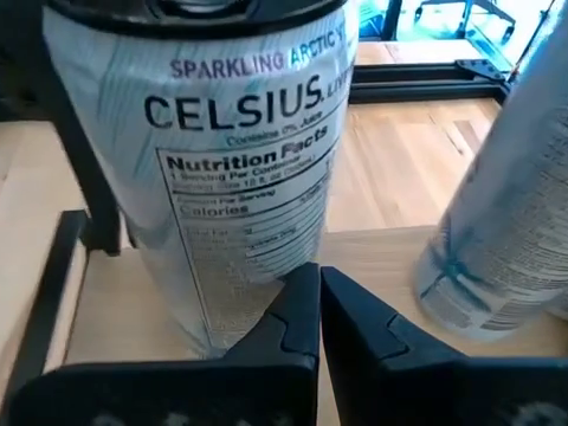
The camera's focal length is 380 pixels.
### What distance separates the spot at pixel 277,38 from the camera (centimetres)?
The spot at pixel 277,38 sits about 6.0 centimetres away.

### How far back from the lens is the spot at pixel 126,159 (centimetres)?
Close to 7.5 centimetres.

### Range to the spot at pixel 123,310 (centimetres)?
19.0 centimetres from the camera.

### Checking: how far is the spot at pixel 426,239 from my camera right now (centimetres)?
About 22.7 centimetres from the camera.

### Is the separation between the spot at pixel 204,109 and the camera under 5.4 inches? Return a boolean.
true

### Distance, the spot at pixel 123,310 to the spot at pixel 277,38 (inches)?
approx 6.7 inches

